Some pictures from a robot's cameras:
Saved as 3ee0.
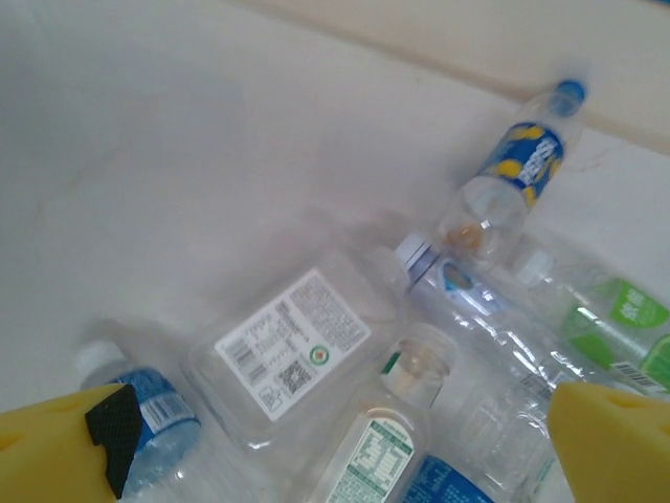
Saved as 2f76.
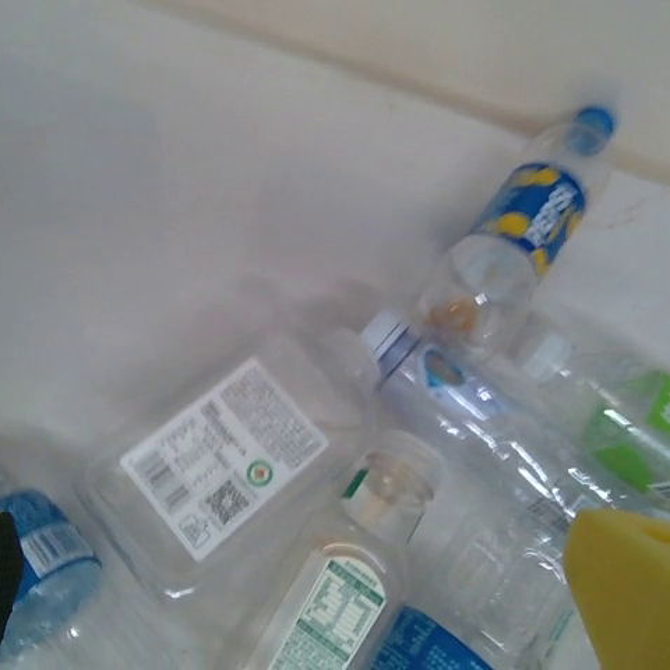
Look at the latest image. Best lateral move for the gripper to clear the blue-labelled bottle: left.
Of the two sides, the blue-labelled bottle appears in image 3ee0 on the right.
